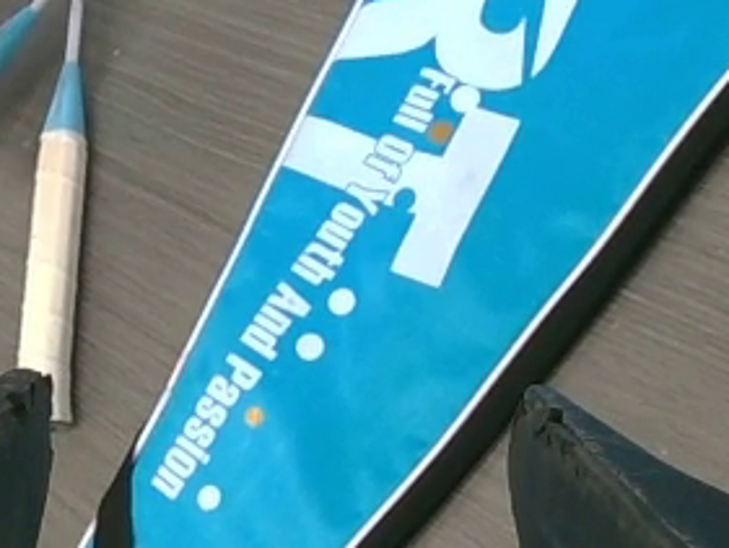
Estimate depth: the surface at column 470, row 50.
=> 462mm
Estimate depth: the surface at column 418, row 486.
=> 402mm
Estimate depth: the surface at column 81, row 224.
=> 532mm
